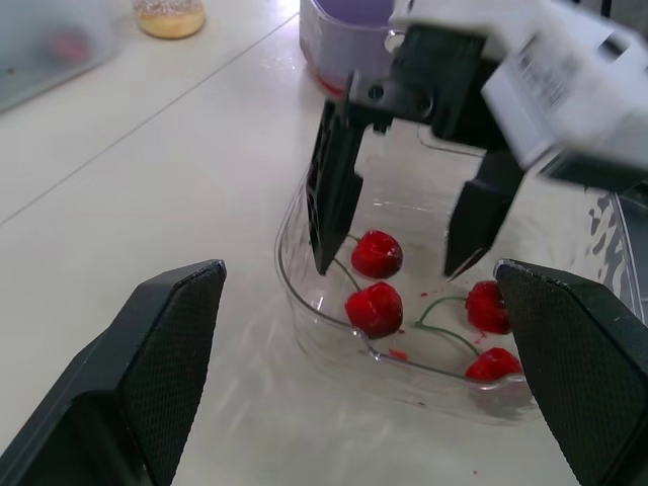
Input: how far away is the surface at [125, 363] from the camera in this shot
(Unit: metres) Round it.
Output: Around 0.06 m.
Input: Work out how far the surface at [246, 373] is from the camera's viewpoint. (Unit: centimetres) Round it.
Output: Close to 21 cm.
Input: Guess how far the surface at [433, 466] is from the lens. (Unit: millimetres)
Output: Approximately 182 mm.
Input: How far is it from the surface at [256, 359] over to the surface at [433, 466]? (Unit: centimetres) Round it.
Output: I'd say 10 cm.
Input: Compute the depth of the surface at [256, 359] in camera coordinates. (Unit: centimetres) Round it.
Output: I'd estimate 21 cm.
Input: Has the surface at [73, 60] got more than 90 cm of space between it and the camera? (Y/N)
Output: N
